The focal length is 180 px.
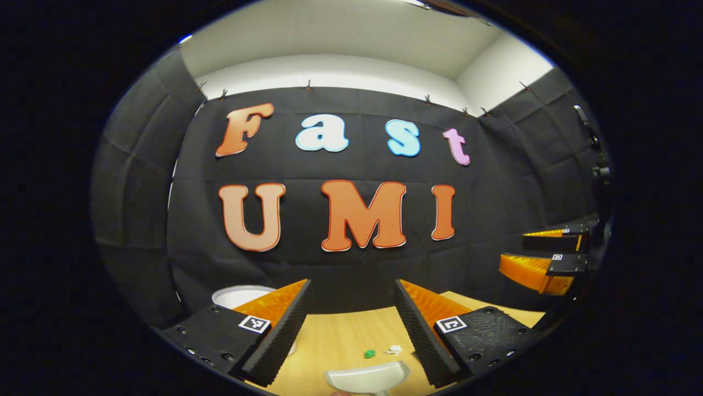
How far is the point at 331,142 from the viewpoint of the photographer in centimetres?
70.1

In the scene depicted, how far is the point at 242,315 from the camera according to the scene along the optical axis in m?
0.063

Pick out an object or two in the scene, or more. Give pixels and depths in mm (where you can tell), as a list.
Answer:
- garbage bin (242,295): 379 mm
- wooden desktop (329,335)
- white dustpan (367,377)
- green scrap (369,353)
- white scrap (394,350)

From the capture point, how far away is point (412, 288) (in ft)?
0.401

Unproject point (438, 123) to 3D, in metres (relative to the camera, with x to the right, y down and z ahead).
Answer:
(0.496, -0.502, 0.824)

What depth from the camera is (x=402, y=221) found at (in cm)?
71.1

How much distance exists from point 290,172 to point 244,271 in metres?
0.506

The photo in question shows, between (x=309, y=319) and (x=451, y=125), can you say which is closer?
(x=309, y=319)

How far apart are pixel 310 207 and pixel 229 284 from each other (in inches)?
21.59

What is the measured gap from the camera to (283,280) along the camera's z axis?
602mm

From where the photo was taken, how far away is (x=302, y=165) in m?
0.666

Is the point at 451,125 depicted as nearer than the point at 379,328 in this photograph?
No

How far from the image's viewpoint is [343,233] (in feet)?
2.155

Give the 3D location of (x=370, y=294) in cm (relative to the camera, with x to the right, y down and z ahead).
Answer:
(8.5, 46.2, 66.4)

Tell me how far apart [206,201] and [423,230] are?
0.973m

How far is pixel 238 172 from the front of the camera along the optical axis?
0.616 m

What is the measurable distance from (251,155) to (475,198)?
1151mm

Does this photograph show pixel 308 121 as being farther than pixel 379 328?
Yes
